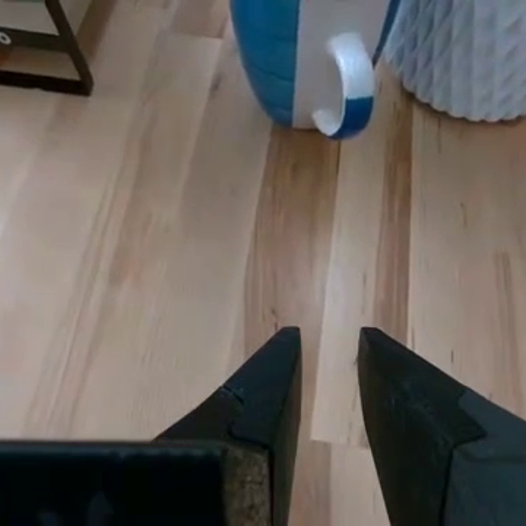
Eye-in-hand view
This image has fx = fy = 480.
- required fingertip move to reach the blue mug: 0 centimetres to the left, 8 centimetres up, 14 centimetres forward.
